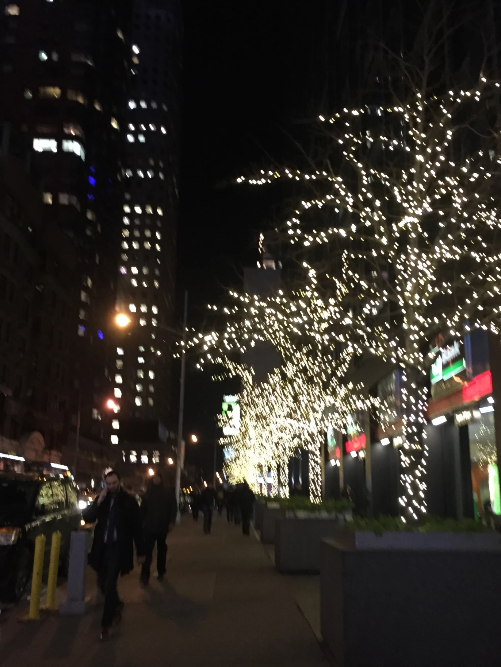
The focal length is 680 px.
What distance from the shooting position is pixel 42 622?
26.9ft

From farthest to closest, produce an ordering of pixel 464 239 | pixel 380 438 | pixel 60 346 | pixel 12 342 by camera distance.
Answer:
pixel 60 346 → pixel 12 342 → pixel 380 438 → pixel 464 239

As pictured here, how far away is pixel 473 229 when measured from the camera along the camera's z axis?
41.1 ft

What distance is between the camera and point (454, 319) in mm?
9429

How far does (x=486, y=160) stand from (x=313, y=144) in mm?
4590

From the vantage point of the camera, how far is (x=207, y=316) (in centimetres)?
1294

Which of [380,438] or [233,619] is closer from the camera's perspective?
[233,619]

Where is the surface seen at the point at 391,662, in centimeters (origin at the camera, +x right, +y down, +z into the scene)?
(118, 275, 566)

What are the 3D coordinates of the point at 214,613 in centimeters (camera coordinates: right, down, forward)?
(-46, 358, 872)

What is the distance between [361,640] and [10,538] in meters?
5.76

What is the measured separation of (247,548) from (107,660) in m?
12.2

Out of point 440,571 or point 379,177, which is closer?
point 440,571

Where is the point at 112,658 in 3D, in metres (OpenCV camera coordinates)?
(-1.30, 3.07, 6.47)

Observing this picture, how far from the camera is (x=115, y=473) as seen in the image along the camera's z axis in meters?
8.06

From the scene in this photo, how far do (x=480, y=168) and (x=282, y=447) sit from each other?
20384mm

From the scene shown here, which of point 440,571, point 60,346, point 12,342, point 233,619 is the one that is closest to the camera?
point 440,571

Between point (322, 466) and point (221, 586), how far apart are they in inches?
740

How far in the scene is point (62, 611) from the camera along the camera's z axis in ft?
28.5

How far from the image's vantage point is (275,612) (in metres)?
8.71

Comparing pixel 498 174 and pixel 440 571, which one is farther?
pixel 498 174

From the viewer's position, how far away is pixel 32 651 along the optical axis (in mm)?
6753

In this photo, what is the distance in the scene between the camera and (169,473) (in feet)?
48.3

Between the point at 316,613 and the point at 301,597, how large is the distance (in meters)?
1.30
